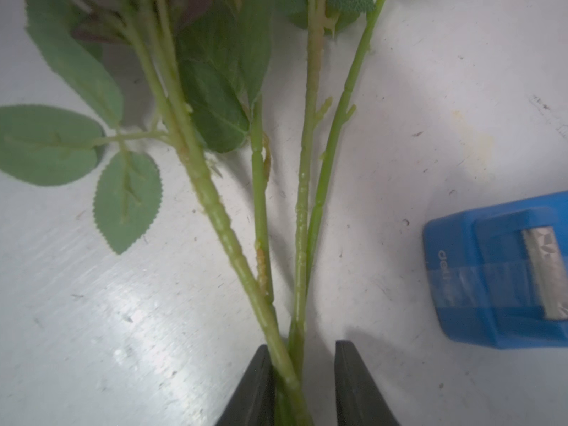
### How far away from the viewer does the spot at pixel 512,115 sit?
0.141 meters.

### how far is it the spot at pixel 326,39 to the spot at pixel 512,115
0.113 meters.

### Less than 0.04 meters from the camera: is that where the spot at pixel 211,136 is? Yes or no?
No.

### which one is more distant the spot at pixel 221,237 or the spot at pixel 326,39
The spot at pixel 326,39.

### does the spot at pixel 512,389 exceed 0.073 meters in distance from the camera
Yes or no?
Yes.

